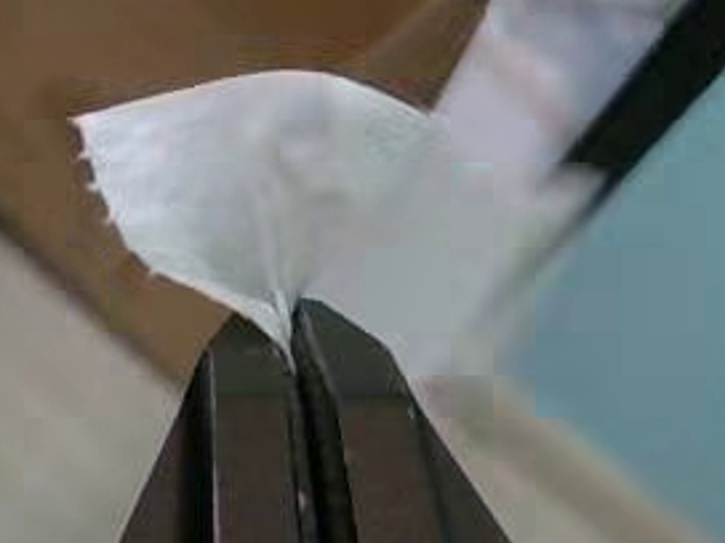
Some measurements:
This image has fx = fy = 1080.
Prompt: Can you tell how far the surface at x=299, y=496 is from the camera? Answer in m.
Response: 0.08 m

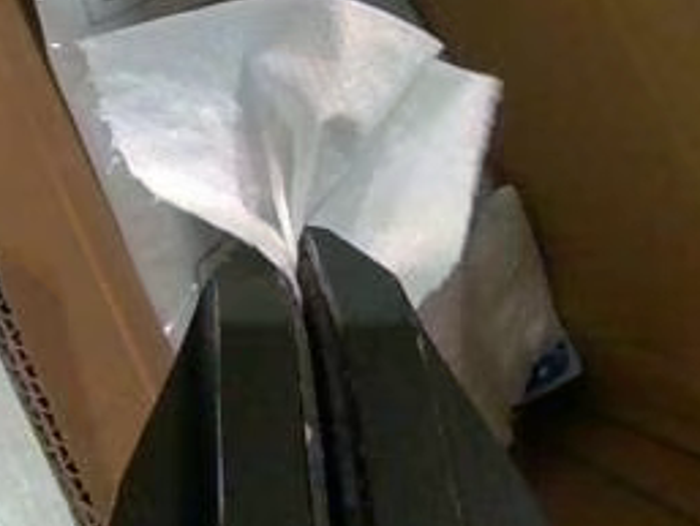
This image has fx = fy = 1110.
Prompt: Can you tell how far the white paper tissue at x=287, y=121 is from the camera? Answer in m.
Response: 0.13 m

